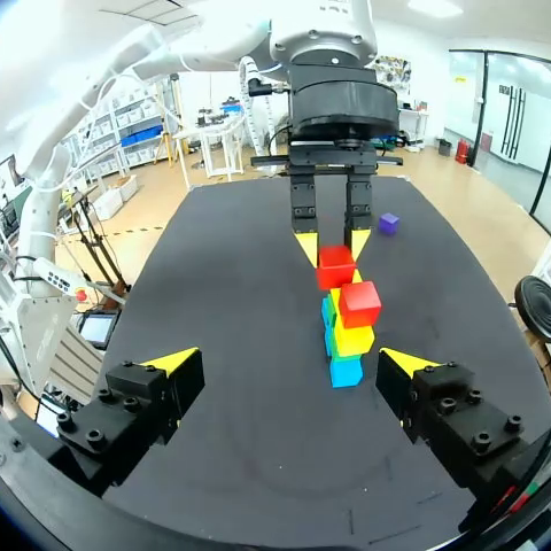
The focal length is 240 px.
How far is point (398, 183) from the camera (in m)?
0.664
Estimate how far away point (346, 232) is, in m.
0.233
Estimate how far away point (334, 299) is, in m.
0.265
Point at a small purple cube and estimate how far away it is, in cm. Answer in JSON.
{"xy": [389, 220], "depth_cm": 45.9}
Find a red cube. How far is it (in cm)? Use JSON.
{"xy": [358, 303], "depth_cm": 19.9}
